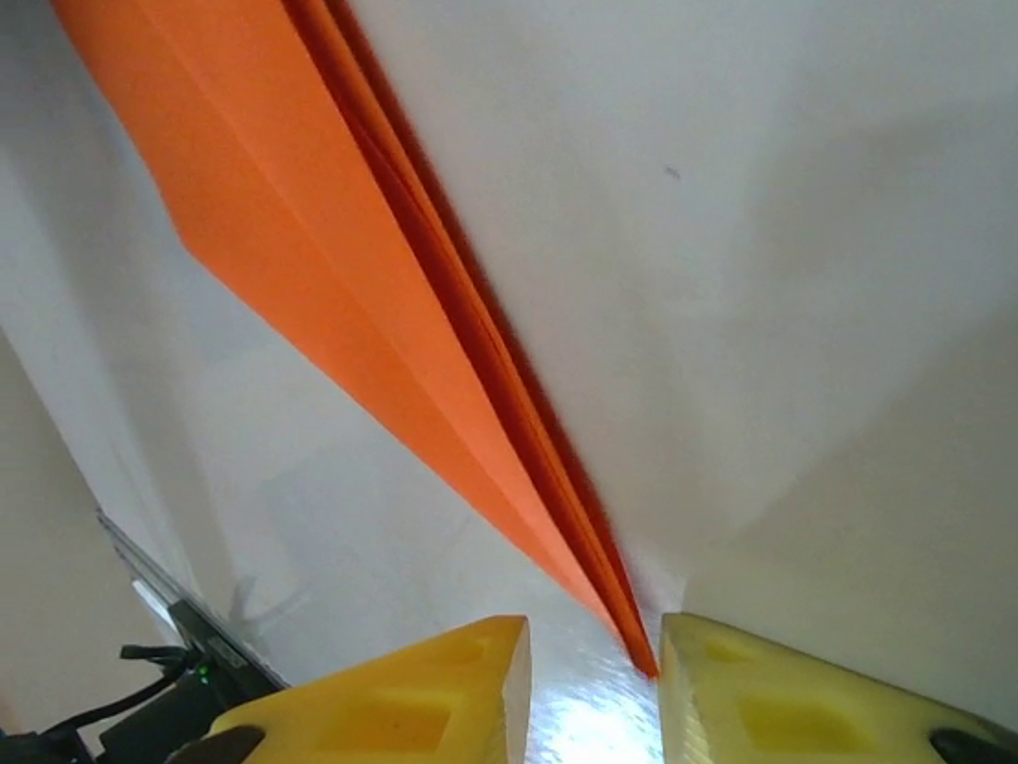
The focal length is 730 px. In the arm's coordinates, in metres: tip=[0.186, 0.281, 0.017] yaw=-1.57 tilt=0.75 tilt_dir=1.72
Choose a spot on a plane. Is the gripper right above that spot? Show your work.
Plane: at (313, 264)
Where the gripper would land: (619, 629)
Error right in the image ≈ -0.067 m
Error up in the image ≈ 0.033 m
Image right, in the arm's axes = (cos(yaw), sin(yaw)) = (cos(-1.57), sin(-1.57)) = (0.001, -1.000)
Image up, in the arm's axes = (-sin(yaw), cos(yaw)) = (1.000, 0.001)
Move = error right * image right + error up * image up = -0.067 * (0.001, -1.000) + 0.033 * (1.000, 0.001) = (0.033, 0.067) m
Goal = tip + move = (0.186, 0.281) + (0.033, 0.067) = (0.219, 0.348) m
Distance to move = sqrt(0.033^2 + 0.067^2) = 0.075 m
Lined up (within 0.02 m)? 0.075 >= 0.02, so no
